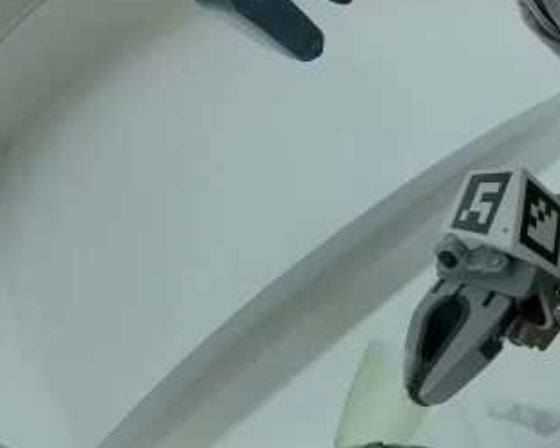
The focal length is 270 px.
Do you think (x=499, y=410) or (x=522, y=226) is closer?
(x=522, y=226)

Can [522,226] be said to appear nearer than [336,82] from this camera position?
Yes

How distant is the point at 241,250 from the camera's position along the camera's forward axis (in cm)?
55.8

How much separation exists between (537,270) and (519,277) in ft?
0.047

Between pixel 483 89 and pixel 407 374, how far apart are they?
775 mm

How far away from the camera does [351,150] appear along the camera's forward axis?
1.909 feet

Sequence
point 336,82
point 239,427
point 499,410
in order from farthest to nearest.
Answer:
point 336,82 > point 239,427 > point 499,410

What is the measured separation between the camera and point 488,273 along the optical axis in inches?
6.45

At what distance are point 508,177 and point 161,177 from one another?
722mm

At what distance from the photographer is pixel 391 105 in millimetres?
613

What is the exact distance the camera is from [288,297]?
0.626 metres

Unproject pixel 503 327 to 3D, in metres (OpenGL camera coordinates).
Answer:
(0.162, -0.070, -0.145)

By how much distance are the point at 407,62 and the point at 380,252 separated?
52.3cm

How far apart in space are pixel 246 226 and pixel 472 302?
46.3 centimetres

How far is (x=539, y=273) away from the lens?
131 mm

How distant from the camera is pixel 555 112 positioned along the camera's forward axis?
0.668 metres

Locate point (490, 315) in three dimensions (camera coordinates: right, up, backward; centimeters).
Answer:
(14.5, -5.8, -14.5)

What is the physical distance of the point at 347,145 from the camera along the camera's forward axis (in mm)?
590

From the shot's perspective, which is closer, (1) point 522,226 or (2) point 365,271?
(1) point 522,226

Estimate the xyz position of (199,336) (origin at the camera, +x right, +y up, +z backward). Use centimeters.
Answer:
(-16.1, -20.1, -50.7)

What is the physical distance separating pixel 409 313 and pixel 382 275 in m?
0.114

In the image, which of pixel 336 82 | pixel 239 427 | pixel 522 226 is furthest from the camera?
pixel 336 82

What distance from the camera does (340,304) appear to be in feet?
1.996
